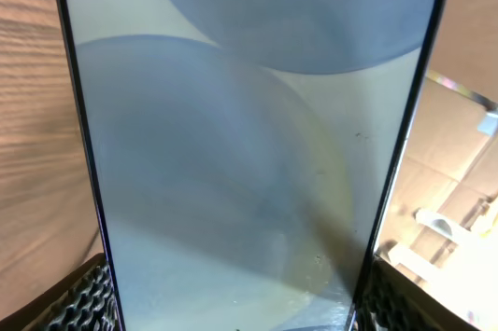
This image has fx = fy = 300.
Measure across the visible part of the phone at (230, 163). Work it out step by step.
Actual size: about 7.4 cm
Endpoints: (88, 163), (399, 163)
Apparent size = 399 - 88 = 311 px
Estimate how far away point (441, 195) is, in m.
0.889
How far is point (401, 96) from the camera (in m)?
0.063
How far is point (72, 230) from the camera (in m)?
0.454
